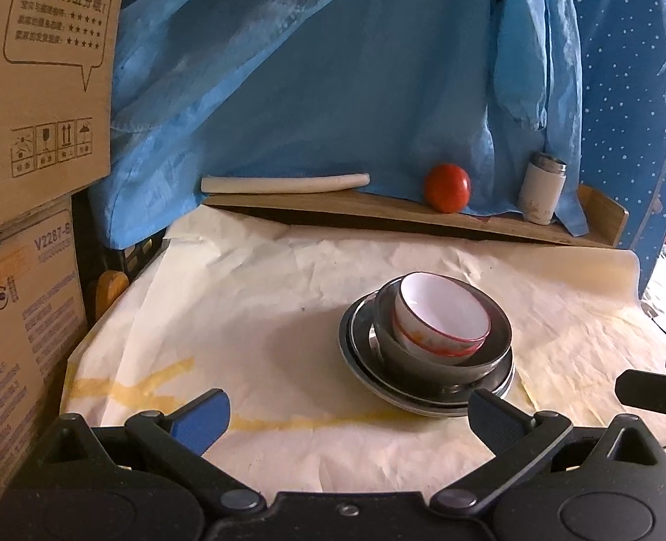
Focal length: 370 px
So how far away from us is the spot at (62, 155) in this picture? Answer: Along the camera's viewing axis, the spot at (62, 155) is 205 mm out.
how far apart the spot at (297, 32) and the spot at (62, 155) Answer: As the crow flies, the spot at (297, 32) to the spot at (62, 155) is 357 mm.
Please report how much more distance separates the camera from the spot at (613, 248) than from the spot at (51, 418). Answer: Taking the spot at (51, 418) as the reference, the spot at (613, 248) is farther away by 297 mm.
